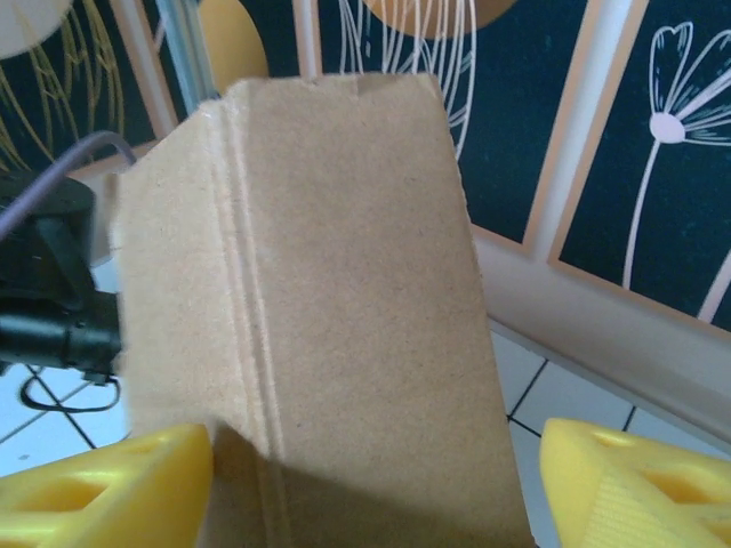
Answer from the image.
the creased panel at (x=344, y=321) observed depth: 0.090 meters
the surface at (x=414, y=134) distance from lens: 0.100 meters
farther target (the surface at (x=287, y=477), the surface at (x=516, y=214)): the surface at (x=516, y=214)
